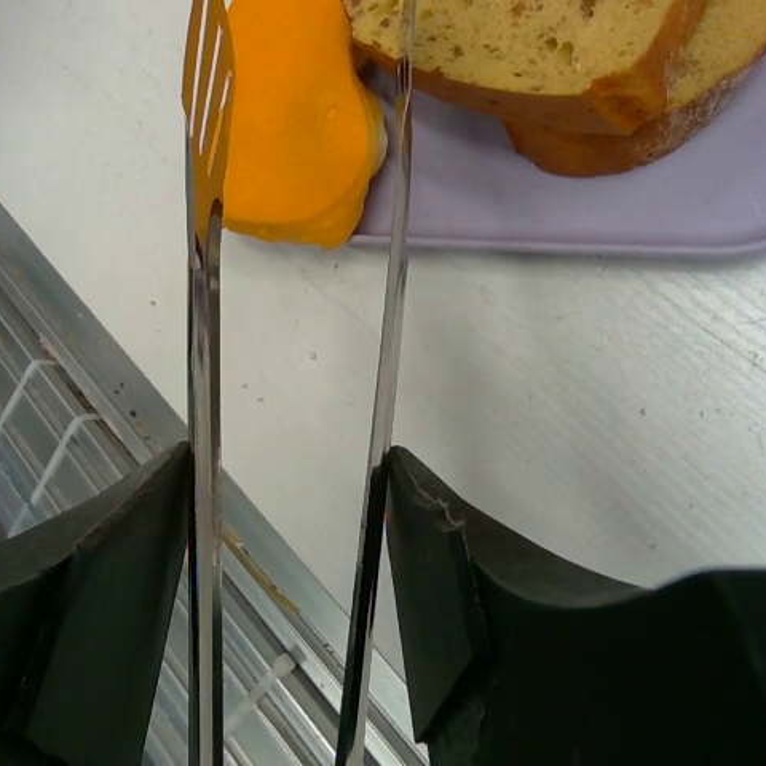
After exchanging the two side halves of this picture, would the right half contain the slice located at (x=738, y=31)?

no

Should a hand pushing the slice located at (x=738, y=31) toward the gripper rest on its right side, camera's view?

yes

